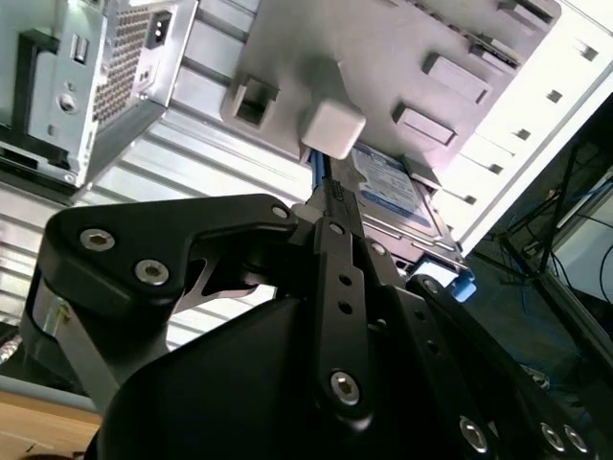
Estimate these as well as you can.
Input: Camera distance of the spot at column 128, row 248?
Output: 7.9 centimetres.
Input: Which lies at the greater depth: the spot at column 309, row 247 or the spot at column 508, row 341?
Output: The spot at column 508, row 341.
Input: As seen in the photo, which lies farther from the camera: the spot at column 551, row 216 or the spot at column 183, row 151?
Output: The spot at column 551, row 216.
Input: At what distance from the camera does the spot at column 203, row 335 appear?
Output: 7.4 centimetres.
Input: Can you tell how far the spot at column 154, row 171 is from the camera?
Output: 37.8 centimetres.
Input: Find the distance between the spot at column 551, row 216 and the spot at column 508, row 341.
Output: 71.3 centimetres.
